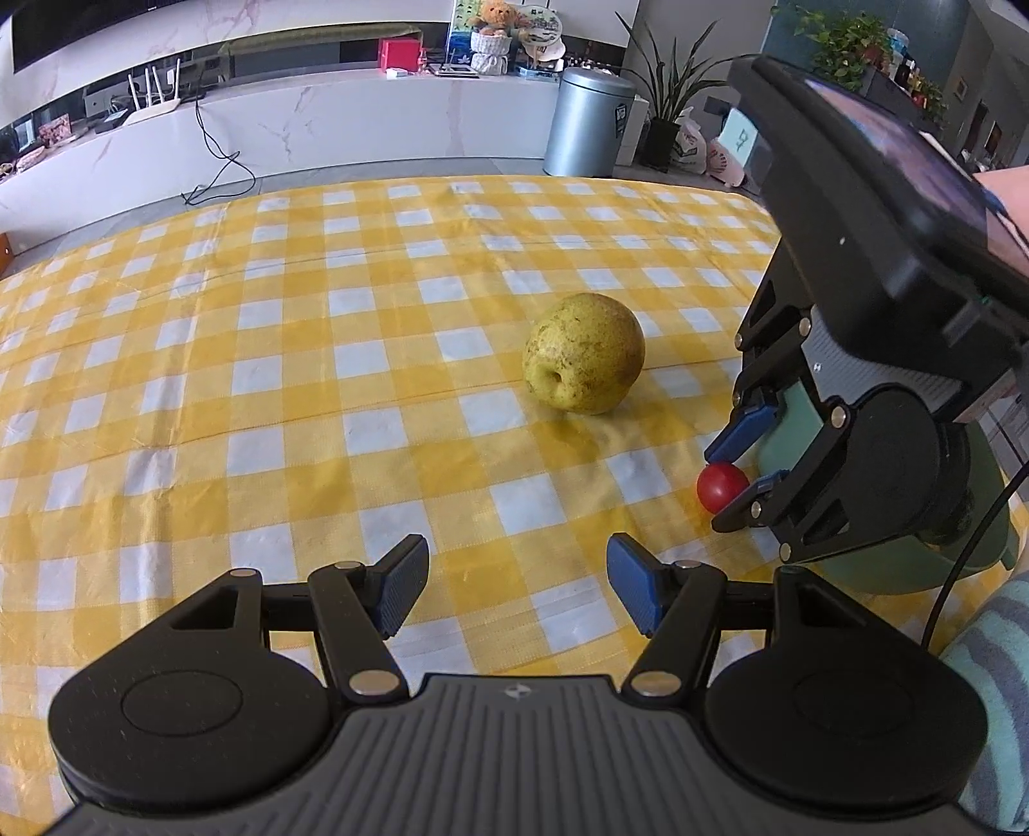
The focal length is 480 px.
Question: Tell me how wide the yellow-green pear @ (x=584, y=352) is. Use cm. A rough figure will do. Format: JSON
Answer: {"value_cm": 6}

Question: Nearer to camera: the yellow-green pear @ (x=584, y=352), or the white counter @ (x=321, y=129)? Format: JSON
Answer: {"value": "yellow-green pear"}

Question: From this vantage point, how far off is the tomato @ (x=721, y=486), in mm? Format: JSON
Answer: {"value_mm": 220}

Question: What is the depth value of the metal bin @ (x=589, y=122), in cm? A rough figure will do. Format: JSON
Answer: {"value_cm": 129}

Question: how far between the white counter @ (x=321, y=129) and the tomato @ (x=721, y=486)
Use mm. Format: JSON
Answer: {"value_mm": 1562}

